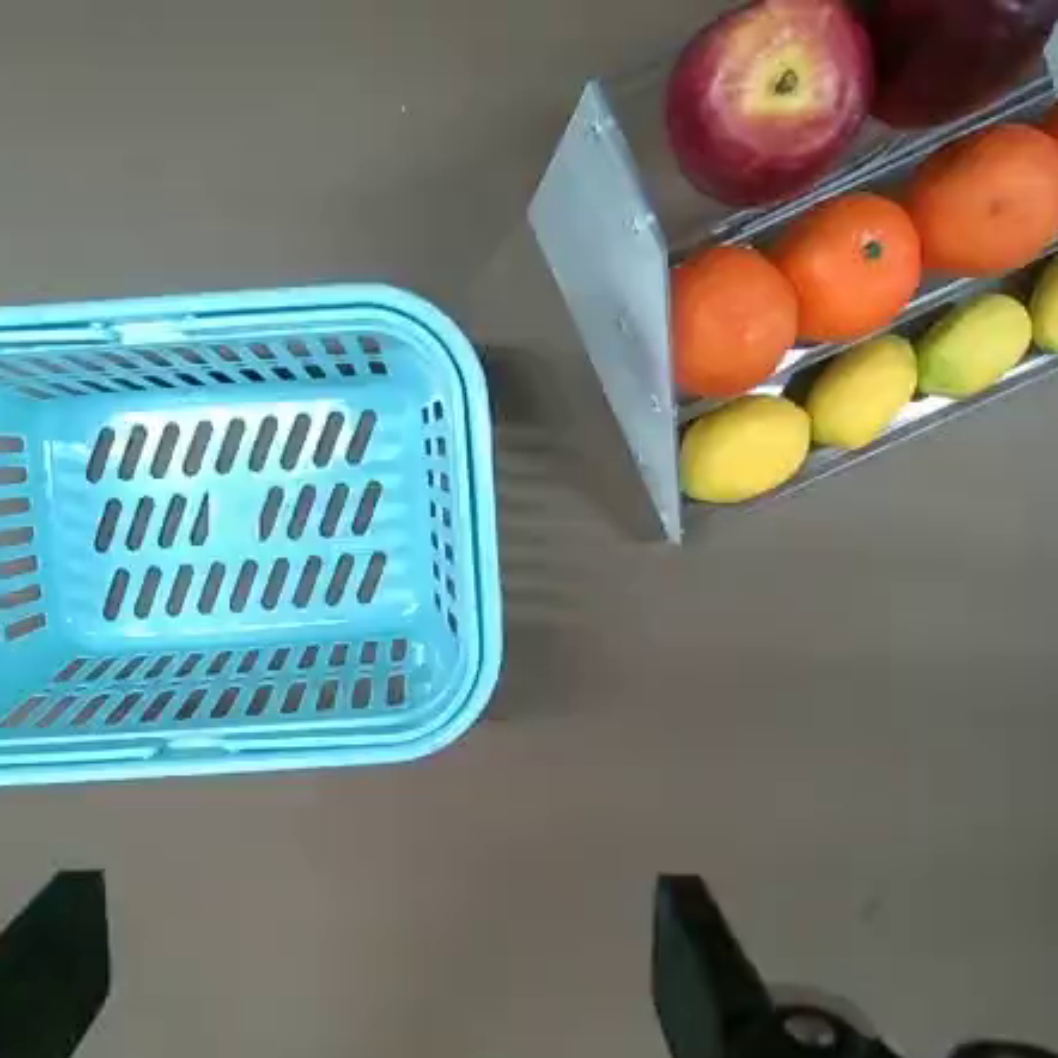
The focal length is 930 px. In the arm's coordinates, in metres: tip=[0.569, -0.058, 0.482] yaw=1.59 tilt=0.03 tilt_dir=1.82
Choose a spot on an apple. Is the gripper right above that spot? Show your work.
Apple: at (769, 94)
Going straight down, the gripper lands at: (416, 577)
Gap right in the picture ≈ 0.138 m
Gap up in the picture ≈ 0.212 m
Picture right, in the arm's axes = (cos(yaw), sin(yaw)) = (cos(1.59), sin(1.59)) = (-0.019, 1.000)
Picture up, in the arm's axes = (-sin(yaw), cos(yaw)) = (-1.000, -0.019)
Move = gap right · picture right + gap up · picture up = 0.138 · (-0.019, 1.000) + 0.212 · (-1.000, -0.019) = (-0.215, 0.134) m
New position = tip + move = (0.569, -0.058) + (-0.215, 0.134) = (0.354, 0.076) m
Distance to move = √((-0.215)² + 0.134²) = 0.253 m
Lined up (within 0.02 m)? 0.253 ≥ 0.02, so no
